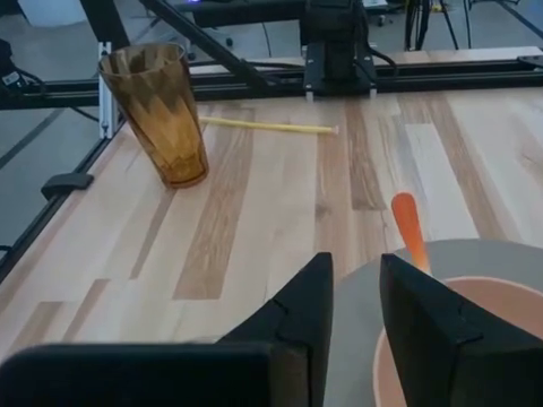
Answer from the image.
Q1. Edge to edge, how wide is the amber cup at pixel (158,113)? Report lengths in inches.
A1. 3.0 inches

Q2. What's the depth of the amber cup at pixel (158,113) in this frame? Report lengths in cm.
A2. 39.6 centimetres

